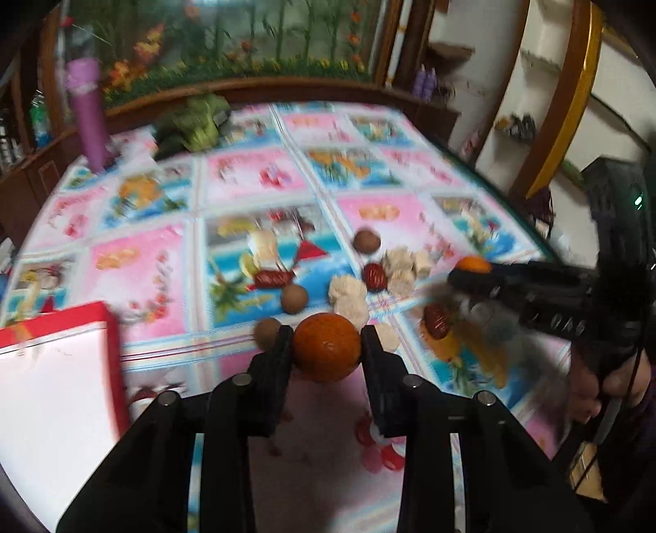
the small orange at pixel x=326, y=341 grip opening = 30mm
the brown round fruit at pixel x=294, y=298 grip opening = 19mm
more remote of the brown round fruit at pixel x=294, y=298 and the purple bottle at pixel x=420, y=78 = the purple bottle
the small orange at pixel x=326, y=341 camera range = 104mm
